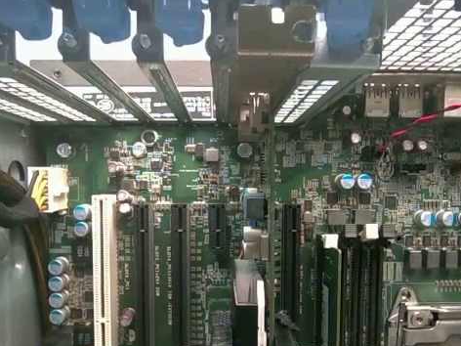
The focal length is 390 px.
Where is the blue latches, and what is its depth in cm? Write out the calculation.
Pixel: (165, 6)
Edge pixels: (155, 6), (201, 6)
Apparent size = 201 - 155 = 46 px
Physical size: about 1.1 cm
Distance = focal length * physical size / apparent size = 390 * 1.1 / 46 = 9.3 cm
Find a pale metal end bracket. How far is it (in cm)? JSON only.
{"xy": [263, 53], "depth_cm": 10.2}
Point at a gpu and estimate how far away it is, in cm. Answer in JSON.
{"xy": [250, 312], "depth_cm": 12.3}
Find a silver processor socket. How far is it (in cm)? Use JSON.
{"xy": [447, 326], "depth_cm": 21.6}
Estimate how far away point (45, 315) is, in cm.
21.2
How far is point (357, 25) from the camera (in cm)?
9.5
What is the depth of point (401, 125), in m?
0.212
